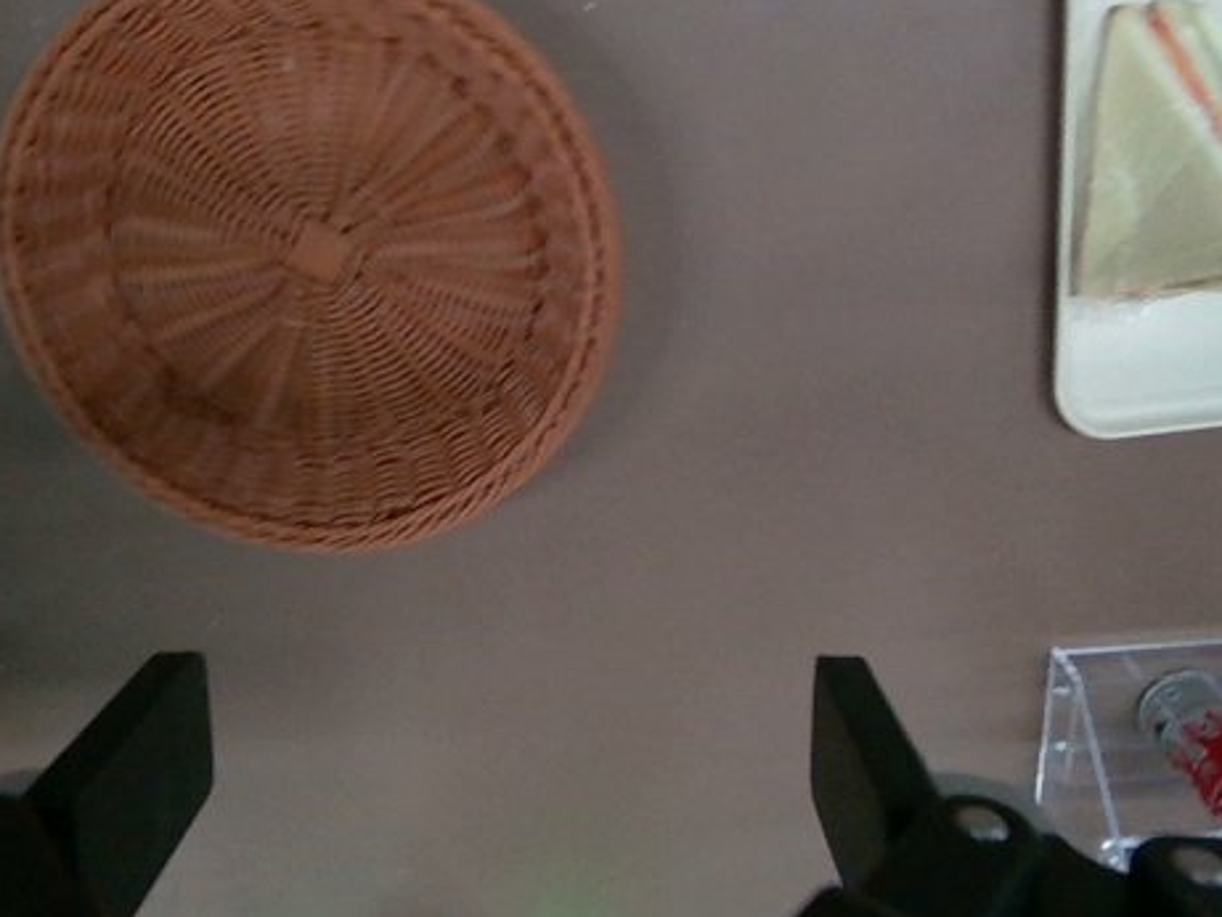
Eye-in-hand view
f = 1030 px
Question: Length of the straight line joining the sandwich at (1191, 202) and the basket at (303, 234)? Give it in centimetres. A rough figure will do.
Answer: 42 cm

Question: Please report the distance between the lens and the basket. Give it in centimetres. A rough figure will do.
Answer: 51 cm

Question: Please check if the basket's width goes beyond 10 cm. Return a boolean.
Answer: true

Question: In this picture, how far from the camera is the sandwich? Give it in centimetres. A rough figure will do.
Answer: 47 cm

